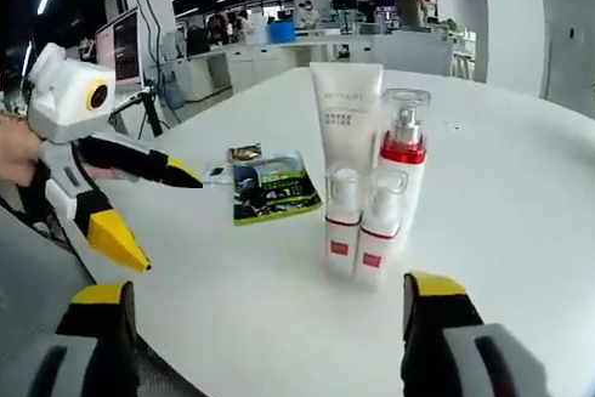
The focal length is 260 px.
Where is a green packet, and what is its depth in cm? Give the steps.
Location: (275, 187)
Edges: (234, 194), (310, 181)
Apparent size = √((310 − 234)² + (194 − 181)²) = 77 px
True size ≈ 11.2 cm
Distance from the camera = focal length × true size ÷ apparent size = 260 × 11.2 ÷ 77 = 37.8 cm
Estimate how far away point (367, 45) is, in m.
2.013
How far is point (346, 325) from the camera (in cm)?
18.3
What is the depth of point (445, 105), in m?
0.563
